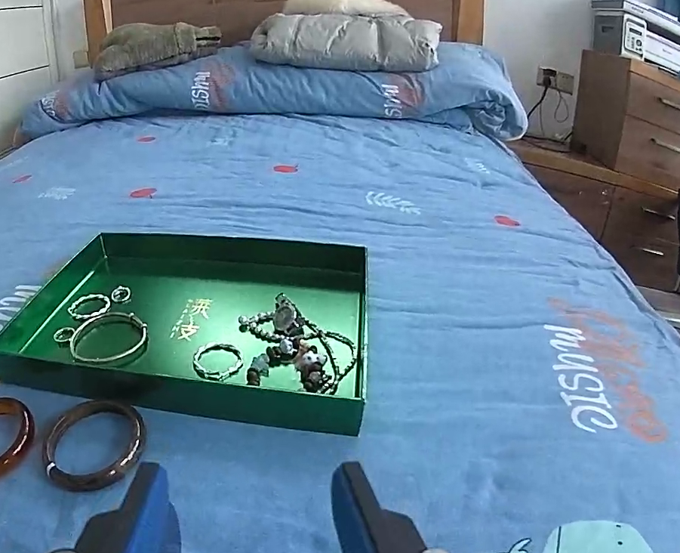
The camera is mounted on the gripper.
1. Tell me the distance from the viewpoint to the surface at column 565, row 144. In cm, please.
168 centimetres.
2. Tell me the distance from the viewpoint to the surface at column 378, row 308. In cm, please.
44 centimetres.
3. Tell me the distance from the viewpoint to the surface at column 460, row 98. In cm, please.
126 centimetres.
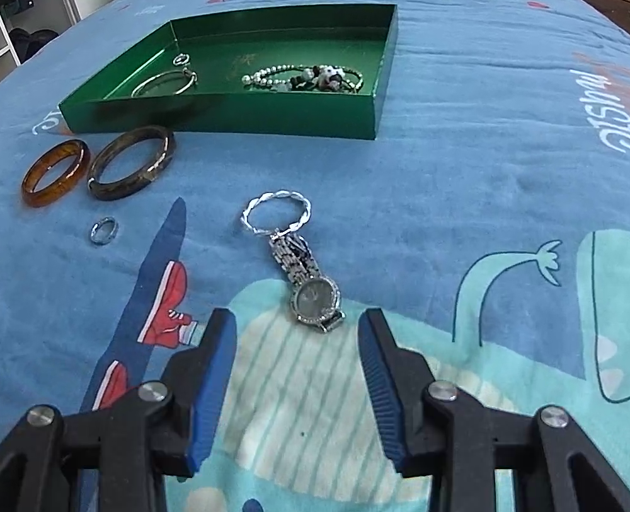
4. Tell me the distance from the viewpoint to the surface at column 320, row 338. In cm, please.
17 centimetres.
5. Tell me the distance from the viewpoint to the surface at column 348, row 41. In cm, please.
36 centimetres.
6. Tell me the distance from the viewpoint to the surface at column 352, row 87. In cm, please.
28 centimetres.
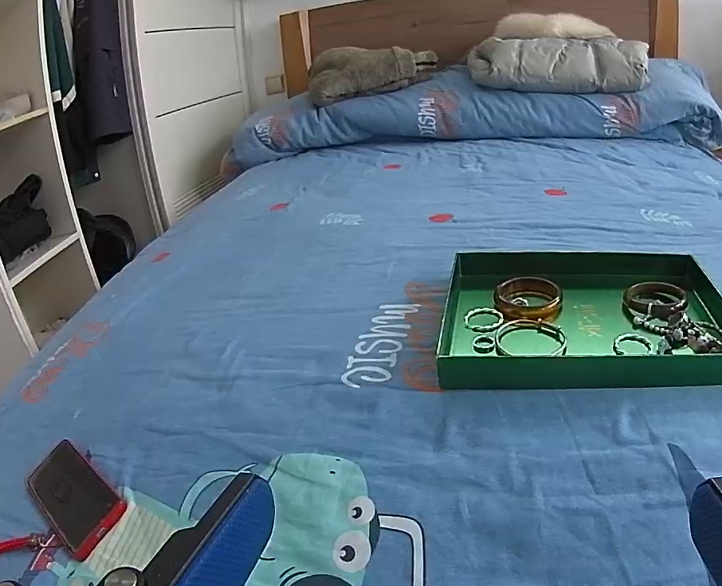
7. Tell me the distance from the viewpoint to the surface at column 323, row 462. In cm, please.
38 centimetres.
8. Tell me the distance from the viewpoint to the surface at column 171, row 108. In cm, please.
154 centimetres.
9. Tell me the distance from the viewpoint to the surface at column 716, row 459. In cm, please.
28 centimetres.
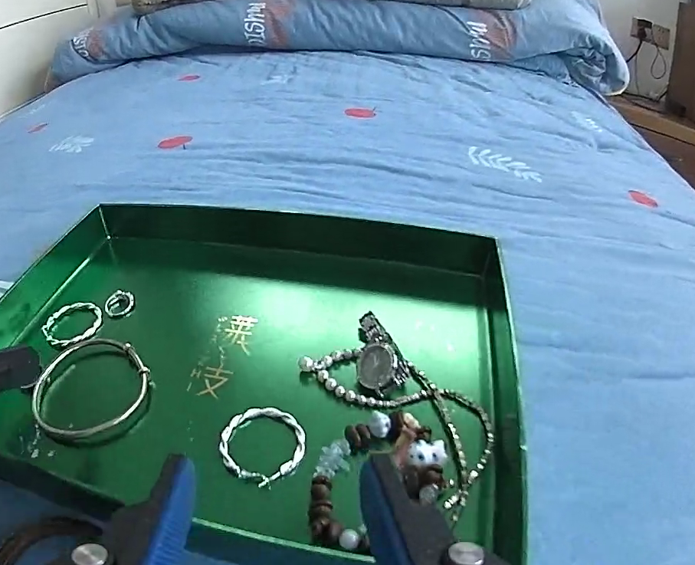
10. Tell me the distance from the viewpoint to the surface at column 152, row 24. In cm, please.
106 centimetres.
11. Tell me the distance from the viewpoint to the surface at column 5, row 363. In cm, please.
16 centimetres.
12. Tell me the distance from the viewpoint to the surface at column 474, row 422. In cm, please.
22 centimetres.
